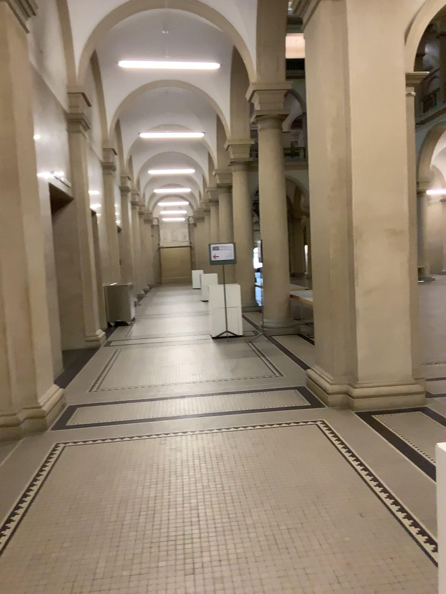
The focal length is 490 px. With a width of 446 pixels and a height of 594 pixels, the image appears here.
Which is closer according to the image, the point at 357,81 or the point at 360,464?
the point at 360,464

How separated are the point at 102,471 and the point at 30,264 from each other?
211 cm

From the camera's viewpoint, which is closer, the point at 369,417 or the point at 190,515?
the point at 190,515

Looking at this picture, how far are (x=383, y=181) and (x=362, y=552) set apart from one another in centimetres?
332

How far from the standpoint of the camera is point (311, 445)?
387cm

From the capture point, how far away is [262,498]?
3066 mm

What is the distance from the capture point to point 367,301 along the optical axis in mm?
4746

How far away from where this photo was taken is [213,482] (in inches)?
131

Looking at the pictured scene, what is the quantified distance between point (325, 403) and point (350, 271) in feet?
4.32

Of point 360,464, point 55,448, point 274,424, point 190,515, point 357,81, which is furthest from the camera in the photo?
point 357,81

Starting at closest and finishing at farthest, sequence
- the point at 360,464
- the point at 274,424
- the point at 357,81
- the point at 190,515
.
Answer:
the point at 190,515
the point at 360,464
the point at 274,424
the point at 357,81

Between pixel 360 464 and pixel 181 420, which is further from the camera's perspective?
pixel 181 420

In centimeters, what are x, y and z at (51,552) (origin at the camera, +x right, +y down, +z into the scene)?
(-92, 137, 262)

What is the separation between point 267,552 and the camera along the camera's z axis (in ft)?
8.29

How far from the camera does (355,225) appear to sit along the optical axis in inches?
185

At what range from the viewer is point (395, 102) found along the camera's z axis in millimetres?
4594

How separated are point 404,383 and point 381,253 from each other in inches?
50.8

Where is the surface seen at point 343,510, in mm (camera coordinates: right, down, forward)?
(701, 1260, 2885)

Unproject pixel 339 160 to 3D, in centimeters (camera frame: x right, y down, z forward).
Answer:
(113, -132, 482)

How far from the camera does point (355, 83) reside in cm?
469

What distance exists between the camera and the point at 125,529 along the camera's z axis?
2.80 meters

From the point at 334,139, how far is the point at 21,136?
2961mm

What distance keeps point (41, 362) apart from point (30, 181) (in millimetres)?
1734
